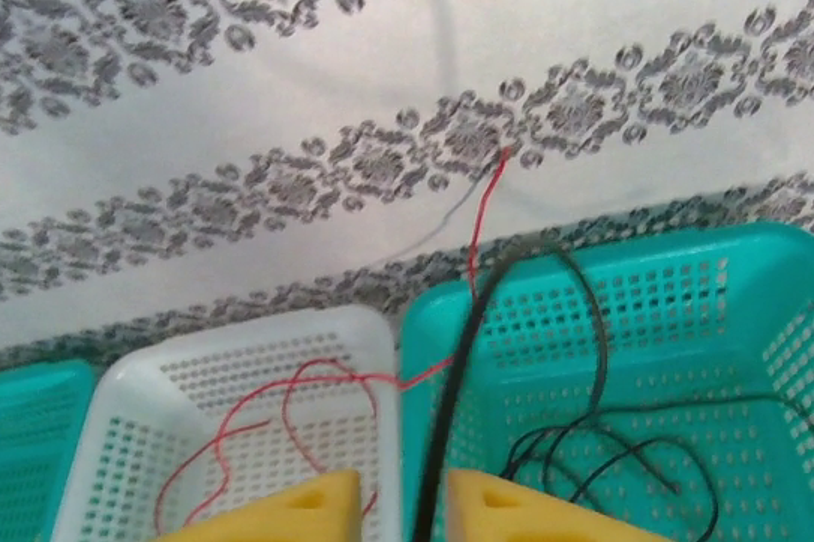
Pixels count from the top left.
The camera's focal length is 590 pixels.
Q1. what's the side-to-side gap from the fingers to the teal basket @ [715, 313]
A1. 21.9 cm right

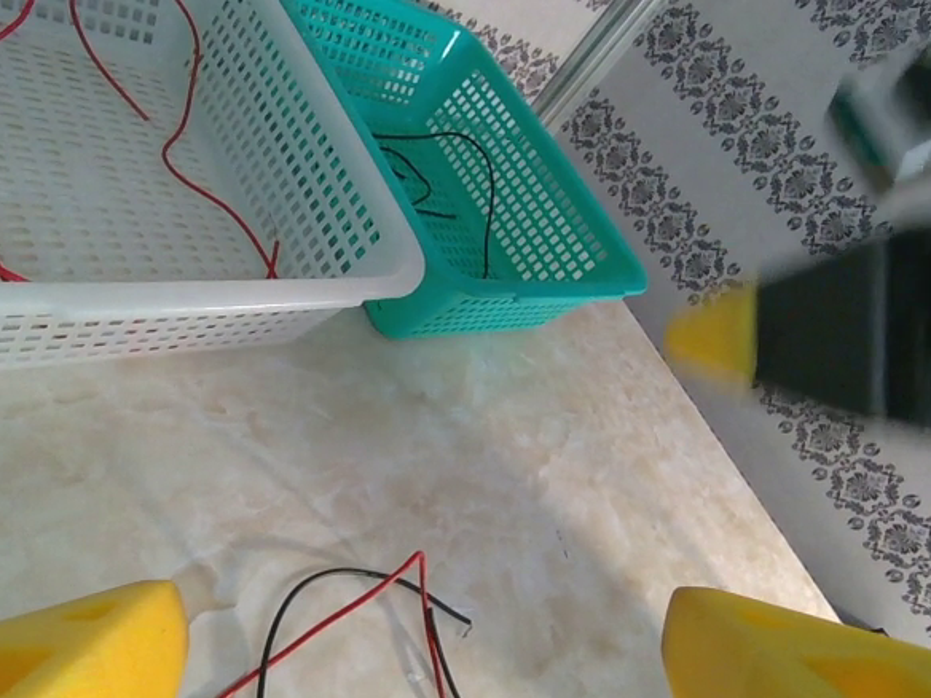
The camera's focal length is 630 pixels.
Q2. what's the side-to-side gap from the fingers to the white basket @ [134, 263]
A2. 17.4 cm left

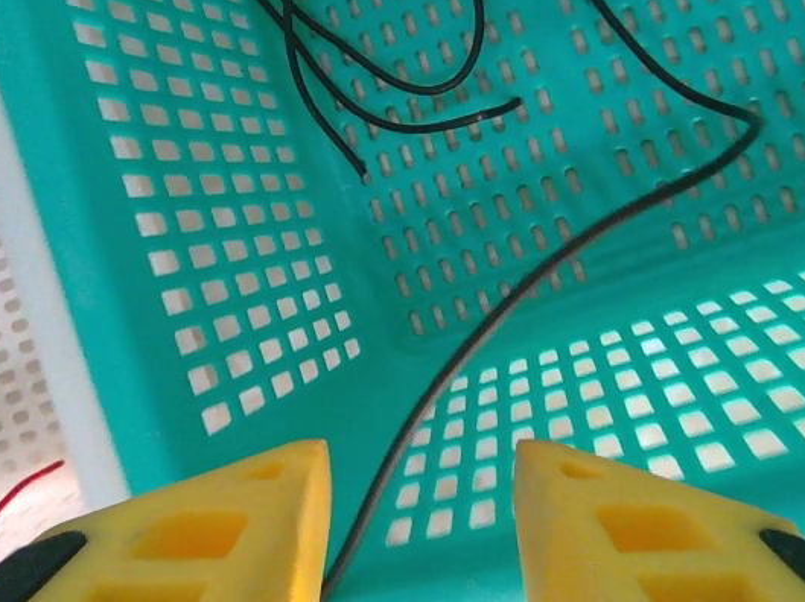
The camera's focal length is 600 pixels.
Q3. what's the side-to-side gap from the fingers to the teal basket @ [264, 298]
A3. 4.7 cm left

